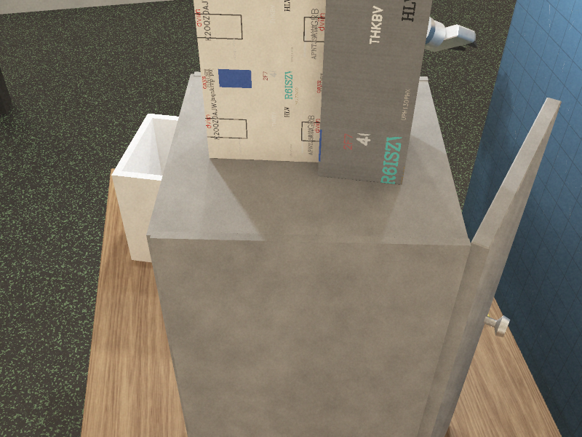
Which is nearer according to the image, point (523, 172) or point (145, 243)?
point (523, 172)

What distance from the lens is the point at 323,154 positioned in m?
0.503

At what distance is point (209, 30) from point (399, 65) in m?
0.138

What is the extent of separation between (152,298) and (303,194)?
775mm

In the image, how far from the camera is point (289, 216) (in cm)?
48.4

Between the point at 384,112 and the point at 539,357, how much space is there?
1115 millimetres

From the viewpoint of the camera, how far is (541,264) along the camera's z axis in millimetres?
1353

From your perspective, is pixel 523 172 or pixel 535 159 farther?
pixel 535 159

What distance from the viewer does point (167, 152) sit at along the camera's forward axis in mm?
1319

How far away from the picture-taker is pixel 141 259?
1.275m

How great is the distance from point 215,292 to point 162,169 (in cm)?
89.0

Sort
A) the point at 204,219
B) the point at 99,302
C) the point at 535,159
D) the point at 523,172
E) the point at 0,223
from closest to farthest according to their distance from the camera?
the point at 204,219, the point at 523,172, the point at 535,159, the point at 99,302, the point at 0,223

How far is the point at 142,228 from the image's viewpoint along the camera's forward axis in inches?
47.75

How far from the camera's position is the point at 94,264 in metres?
2.163

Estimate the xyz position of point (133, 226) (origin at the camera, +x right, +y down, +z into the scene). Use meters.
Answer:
(-0.302, 0.016, 1.214)

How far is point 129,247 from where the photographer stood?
125.6 cm

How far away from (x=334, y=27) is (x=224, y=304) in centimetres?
23.3

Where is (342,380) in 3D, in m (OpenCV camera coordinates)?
(0.047, 0.150, 0.585)

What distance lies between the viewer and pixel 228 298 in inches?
20.06

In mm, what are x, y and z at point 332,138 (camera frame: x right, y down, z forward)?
(32, -62, 492)

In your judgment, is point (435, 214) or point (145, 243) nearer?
point (435, 214)

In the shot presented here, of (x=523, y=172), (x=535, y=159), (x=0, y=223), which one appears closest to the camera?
(x=523, y=172)

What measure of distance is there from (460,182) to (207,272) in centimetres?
215.2
